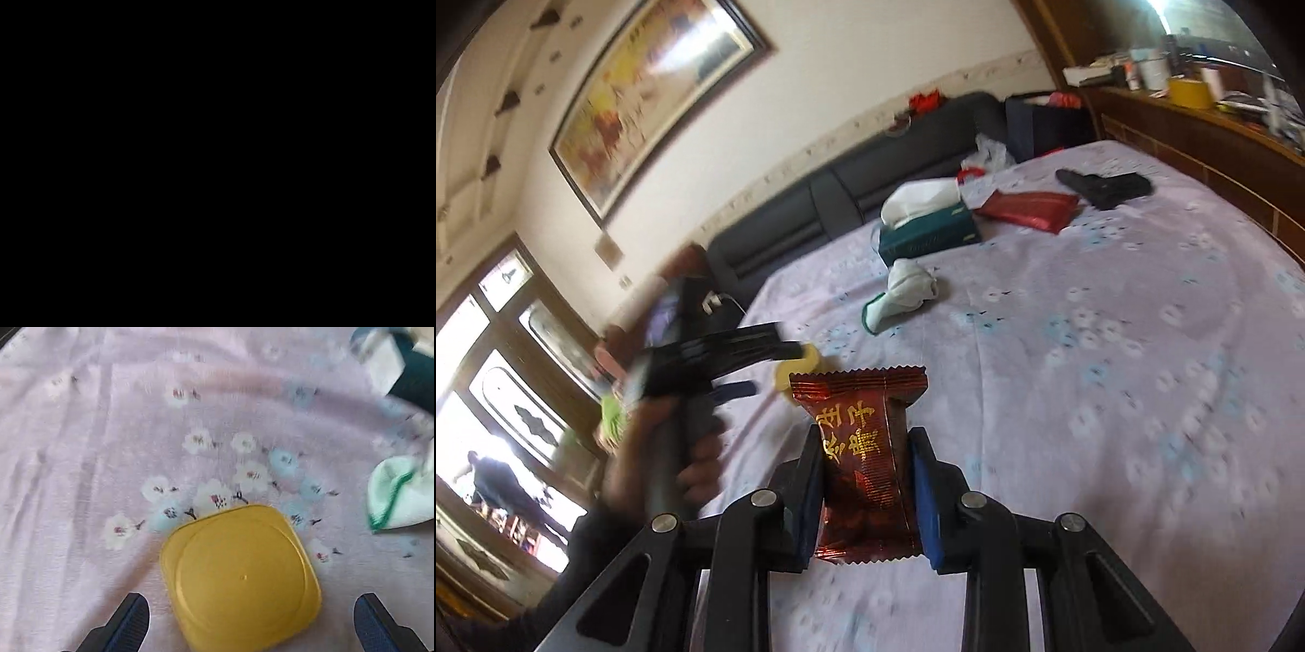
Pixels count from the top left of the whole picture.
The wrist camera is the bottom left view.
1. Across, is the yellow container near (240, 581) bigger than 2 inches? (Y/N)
Y.
